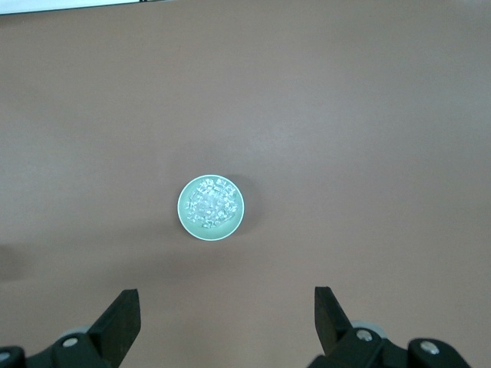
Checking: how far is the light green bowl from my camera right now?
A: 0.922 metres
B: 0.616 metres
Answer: B
